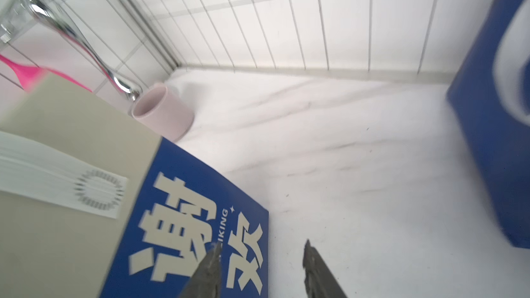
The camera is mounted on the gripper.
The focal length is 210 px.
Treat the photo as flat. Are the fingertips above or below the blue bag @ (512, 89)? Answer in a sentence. In the photo, the fingertips are below the blue bag @ (512, 89).
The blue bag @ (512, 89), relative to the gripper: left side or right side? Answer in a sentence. I'd say right.
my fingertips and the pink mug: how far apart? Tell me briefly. 396mm, roughly.
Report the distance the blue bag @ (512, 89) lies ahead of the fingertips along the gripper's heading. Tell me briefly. Still 111mm.
